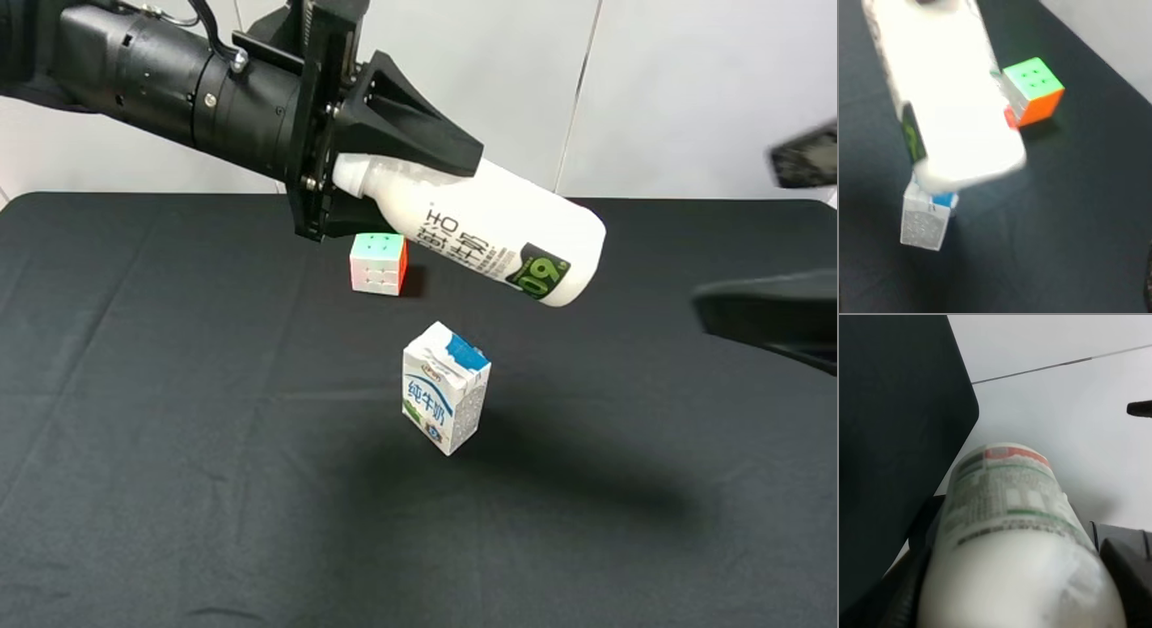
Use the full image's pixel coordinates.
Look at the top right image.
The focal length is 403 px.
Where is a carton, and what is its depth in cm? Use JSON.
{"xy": [926, 223], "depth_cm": 35.7}
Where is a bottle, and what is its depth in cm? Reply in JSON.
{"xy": [945, 100], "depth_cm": 18.0}
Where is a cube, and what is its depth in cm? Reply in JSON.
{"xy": [1033, 92], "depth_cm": 47.8}
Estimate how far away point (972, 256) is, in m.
0.42
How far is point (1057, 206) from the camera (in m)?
0.47
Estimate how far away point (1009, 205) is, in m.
0.45
